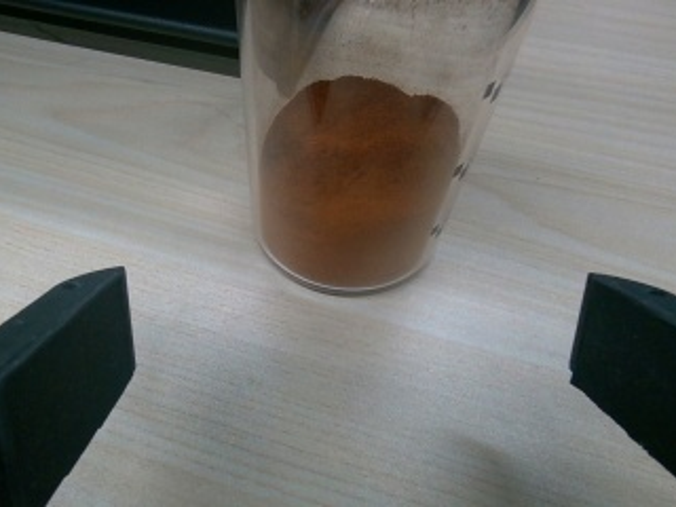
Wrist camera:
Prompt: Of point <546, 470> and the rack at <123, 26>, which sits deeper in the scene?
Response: rack at <123, 26>

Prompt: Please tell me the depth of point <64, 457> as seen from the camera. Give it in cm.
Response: 6.6

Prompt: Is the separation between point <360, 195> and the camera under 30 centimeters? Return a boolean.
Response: True

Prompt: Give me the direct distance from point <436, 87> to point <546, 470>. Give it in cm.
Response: 11.3

